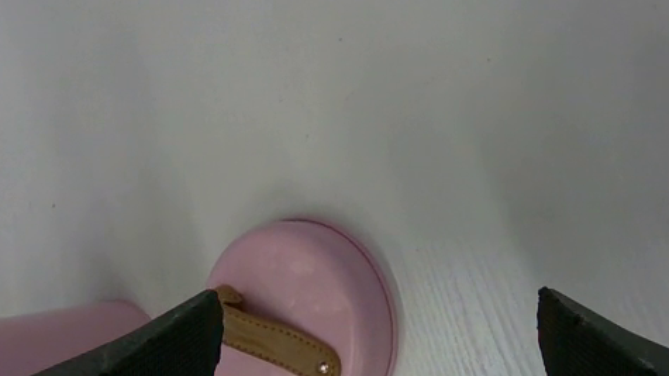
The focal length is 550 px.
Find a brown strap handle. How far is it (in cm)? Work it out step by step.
Location: (275, 342)
Edges: (262, 360), (283, 324)
Span in the image = √((283 - 262)² + (360 - 324)²) = 42 px
True span ≈ 2.0 cm
Distance = focal length · true span / span in the image = 550 · 2.0 / 42 = 26.2 cm
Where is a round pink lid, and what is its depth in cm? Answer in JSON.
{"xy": [299, 272], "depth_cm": 24.9}
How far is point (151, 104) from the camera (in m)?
0.328
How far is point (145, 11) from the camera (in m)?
0.329
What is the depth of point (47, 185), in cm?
38.3
